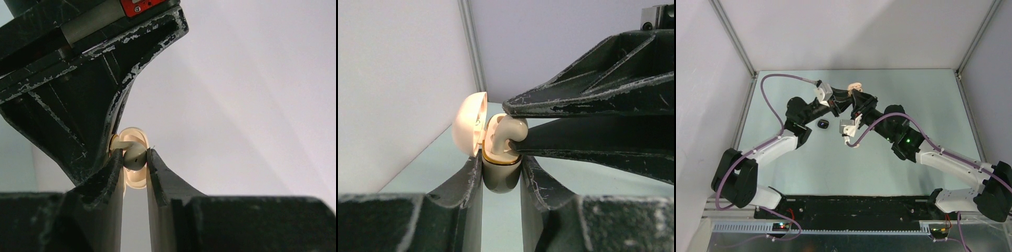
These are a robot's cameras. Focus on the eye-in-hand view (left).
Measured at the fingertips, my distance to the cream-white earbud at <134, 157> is 0.7 centimeters.
